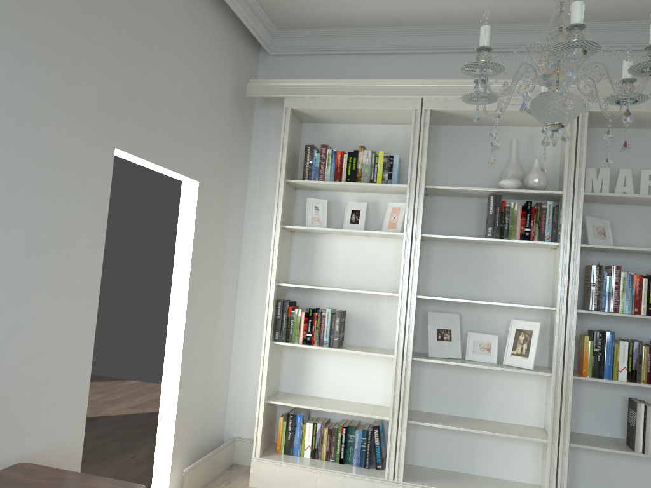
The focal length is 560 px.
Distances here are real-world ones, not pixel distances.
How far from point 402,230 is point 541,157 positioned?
109 cm

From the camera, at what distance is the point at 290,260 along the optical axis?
4287 millimetres

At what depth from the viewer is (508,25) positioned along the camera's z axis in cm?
396

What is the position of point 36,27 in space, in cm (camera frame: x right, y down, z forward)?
(-113, -85, 220)

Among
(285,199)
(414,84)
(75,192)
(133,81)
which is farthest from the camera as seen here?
(285,199)

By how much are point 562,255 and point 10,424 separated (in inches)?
120

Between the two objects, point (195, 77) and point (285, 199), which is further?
point (285, 199)

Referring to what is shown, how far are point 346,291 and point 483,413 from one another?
1.27 metres

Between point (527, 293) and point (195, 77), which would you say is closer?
point (195, 77)

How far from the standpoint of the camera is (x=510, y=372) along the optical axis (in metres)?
3.86

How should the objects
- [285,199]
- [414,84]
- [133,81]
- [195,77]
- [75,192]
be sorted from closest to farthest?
1. [75,192]
2. [133,81]
3. [195,77]
4. [414,84]
5. [285,199]

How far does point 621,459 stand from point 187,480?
110 inches

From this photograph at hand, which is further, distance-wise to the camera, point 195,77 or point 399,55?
point 399,55

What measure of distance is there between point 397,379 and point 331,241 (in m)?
1.14

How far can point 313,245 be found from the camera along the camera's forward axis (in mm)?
4253

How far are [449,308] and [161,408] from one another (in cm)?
205

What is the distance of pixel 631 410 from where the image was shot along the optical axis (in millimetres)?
3476

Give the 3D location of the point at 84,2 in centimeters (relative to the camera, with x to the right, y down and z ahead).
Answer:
(-105, -105, 246)

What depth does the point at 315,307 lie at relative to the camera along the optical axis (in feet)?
13.3

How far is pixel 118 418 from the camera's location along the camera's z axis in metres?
5.21

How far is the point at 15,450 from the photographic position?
2.25 meters

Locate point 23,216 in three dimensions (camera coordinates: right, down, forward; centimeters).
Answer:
(-118, -11, 221)

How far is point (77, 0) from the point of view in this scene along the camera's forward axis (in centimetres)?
241
